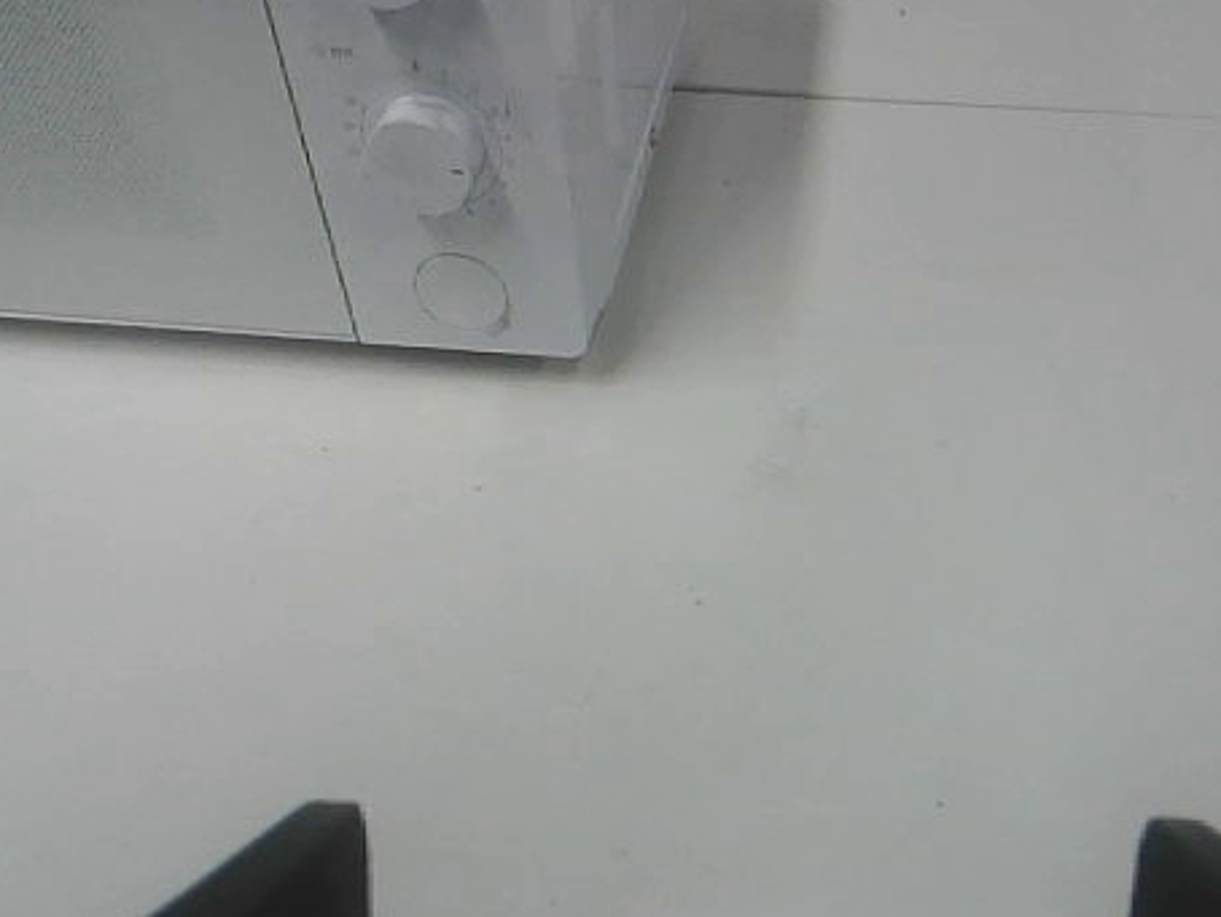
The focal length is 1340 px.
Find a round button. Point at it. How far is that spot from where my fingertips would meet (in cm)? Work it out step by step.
Where the fingertips would meet: pixel (762, 903), depth ≈ 12.0 cm
Round button: pixel (458, 289), depth ≈ 51.1 cm
Forward = object depth - fingertip depth = 51.1 - 12.0 = 39.1 cm
Right of the fingertips ≈ -11.5 cm
Down from the fingertips ≈ -13.2 cm
Distance = sqrt(forward^2 + right^2 + down^2) = sqrt(39.1^2 + (-11.5)^2 + (-13.2)^2) = 42.8 cm
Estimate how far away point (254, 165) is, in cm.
48.1
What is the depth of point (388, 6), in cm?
41.6
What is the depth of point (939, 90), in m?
0.69
